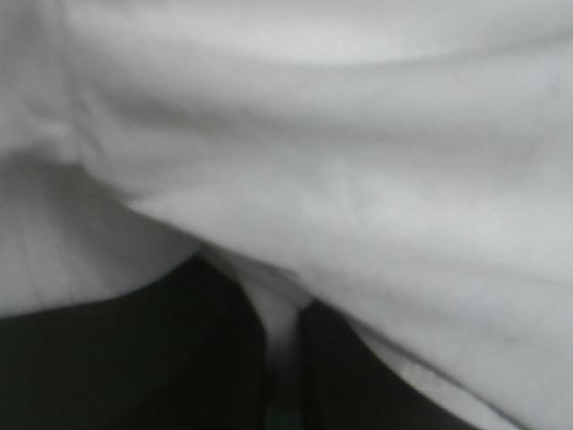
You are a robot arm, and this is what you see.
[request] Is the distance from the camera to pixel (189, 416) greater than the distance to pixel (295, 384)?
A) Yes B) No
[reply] B)
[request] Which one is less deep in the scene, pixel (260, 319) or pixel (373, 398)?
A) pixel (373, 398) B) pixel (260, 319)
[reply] A)
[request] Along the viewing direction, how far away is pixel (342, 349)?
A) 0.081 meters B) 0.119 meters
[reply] A)
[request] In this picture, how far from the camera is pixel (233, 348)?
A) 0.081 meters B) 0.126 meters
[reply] A)
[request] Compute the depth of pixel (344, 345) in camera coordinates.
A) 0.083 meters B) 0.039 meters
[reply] A)
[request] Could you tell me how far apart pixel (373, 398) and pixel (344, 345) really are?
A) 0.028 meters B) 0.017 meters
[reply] B)
